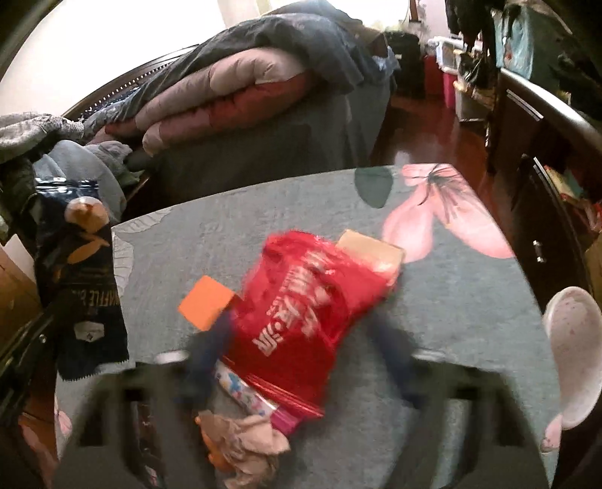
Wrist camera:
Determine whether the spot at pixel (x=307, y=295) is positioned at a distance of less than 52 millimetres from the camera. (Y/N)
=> N
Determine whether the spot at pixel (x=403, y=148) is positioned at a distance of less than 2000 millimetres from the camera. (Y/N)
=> Y
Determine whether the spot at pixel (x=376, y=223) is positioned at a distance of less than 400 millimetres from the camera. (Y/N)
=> Y
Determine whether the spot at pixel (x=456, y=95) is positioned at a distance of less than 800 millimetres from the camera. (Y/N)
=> N
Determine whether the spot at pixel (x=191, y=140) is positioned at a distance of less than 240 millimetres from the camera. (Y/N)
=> N
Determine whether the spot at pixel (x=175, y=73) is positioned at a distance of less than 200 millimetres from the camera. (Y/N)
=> N
